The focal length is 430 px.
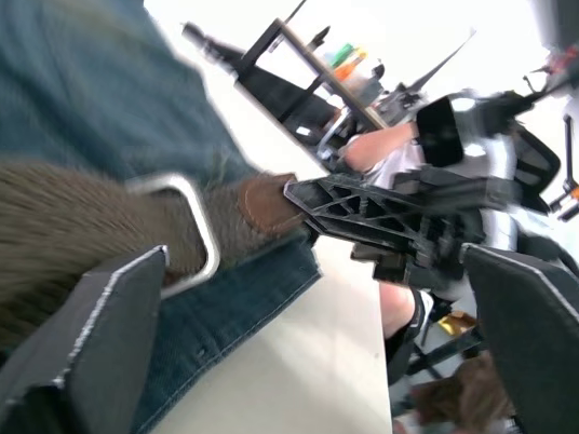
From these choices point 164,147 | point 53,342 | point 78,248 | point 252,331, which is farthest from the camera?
point 164,147

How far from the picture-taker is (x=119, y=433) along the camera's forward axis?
0.235ft

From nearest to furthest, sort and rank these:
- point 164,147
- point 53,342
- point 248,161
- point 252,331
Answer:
1. point 53,342
2. point 252,331
3. point 164,147
4. point 248,161

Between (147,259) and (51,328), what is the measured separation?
2.7 cm

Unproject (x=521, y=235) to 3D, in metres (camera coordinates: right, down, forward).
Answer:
(0.130, 0.011, 0.239)

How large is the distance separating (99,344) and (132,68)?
345 mm

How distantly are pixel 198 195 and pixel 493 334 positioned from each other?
0.123m

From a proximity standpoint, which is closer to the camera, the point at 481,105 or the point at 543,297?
the point at 543,297

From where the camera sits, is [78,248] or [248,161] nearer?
[78,248]

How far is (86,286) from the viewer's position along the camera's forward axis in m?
0.073

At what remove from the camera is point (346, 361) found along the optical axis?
0.287 meters

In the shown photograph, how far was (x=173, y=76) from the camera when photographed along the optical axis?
42.4 centimetres

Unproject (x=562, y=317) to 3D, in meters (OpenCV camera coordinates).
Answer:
(0.045, 0.017, 0.069)

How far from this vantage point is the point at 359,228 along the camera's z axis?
21.3cm

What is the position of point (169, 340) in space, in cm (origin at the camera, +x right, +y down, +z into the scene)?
(-4.9, 5.1, 17.2)

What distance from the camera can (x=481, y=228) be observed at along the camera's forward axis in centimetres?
22.5

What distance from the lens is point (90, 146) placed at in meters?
0.232

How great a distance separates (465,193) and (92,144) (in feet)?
0.669

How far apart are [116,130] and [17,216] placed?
7.63 inches

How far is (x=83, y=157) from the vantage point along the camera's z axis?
222mm

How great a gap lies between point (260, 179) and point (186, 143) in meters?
0.156

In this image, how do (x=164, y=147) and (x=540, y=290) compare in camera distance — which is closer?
(x=540, y=290)

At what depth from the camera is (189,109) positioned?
0.392 m
